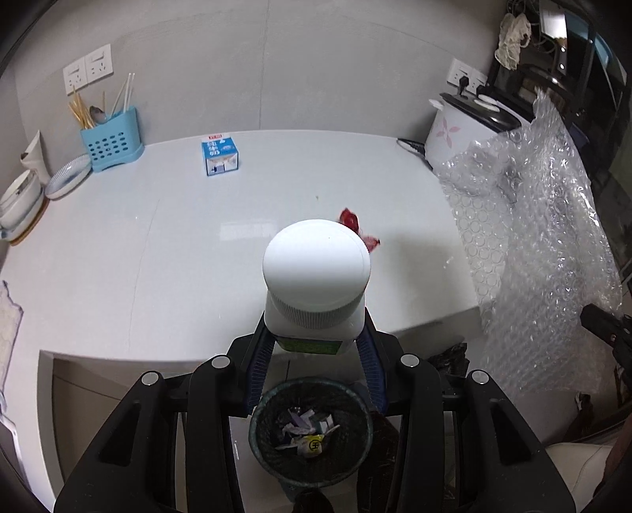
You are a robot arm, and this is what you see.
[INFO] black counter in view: No
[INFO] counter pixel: <157, 257>
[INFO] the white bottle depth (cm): 7.1
